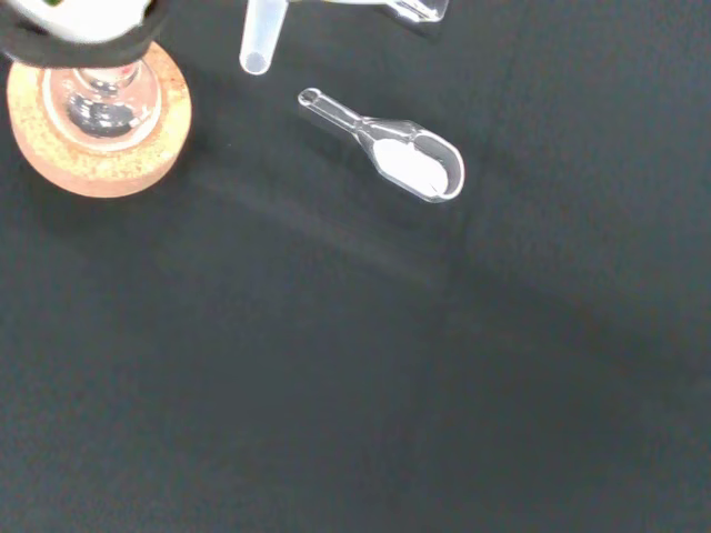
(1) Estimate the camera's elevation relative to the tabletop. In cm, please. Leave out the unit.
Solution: 34.1
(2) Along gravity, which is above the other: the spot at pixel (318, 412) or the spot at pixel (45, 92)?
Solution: spot at pixel (45, 92)
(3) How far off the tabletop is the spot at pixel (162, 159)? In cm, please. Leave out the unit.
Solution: 2.8
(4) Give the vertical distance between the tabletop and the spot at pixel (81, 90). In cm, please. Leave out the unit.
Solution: 4.2
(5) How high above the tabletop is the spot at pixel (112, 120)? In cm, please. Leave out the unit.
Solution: 3.4
